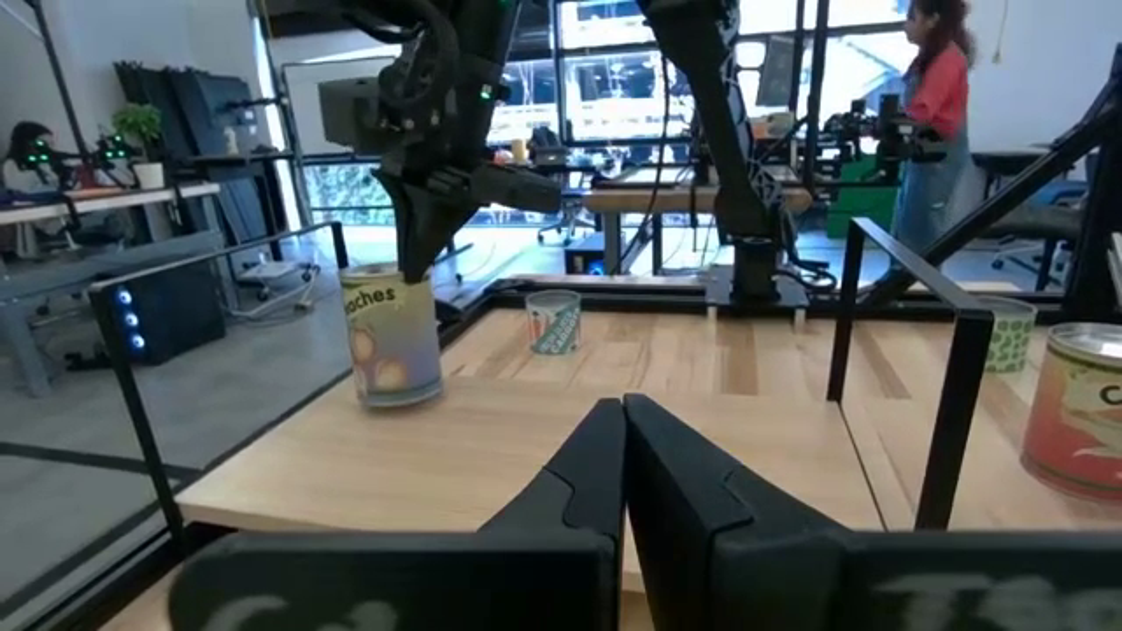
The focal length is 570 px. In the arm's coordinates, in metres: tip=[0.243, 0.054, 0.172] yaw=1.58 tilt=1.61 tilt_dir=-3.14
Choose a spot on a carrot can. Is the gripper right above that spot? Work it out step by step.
Carrot can: at (1073, 437)
Going straight down, the gripper lands: below the image
Gap right in the image ≈ 0.315 m
Gap up in the image ≈ 0.228 m
Image right, in the arm's axes = (cos(yaw), sin(yaw)) = (cos(1.58), sin(1.58)) = (-0.009, 1.000)
Image up, in the arm's axes = (-sin(yaw), cos(yaw)) = (-1.000, -0.009)
Move = gap right × image right + gap up × image up = 0.315 × (-0.009, 1.000) + 0.228 × (-1.000, -0.009) = (-0.231, 0.313) m
Goal = tip + move = (0.243, 0.054) + (-0.231, 0.313) = (0.012, 0.367) m
Distance to move = √((-0.231)² + 0.313²) = 0.389 m
Lined up (within 0.02 m)? 0.389 ≥ 0.02, so no
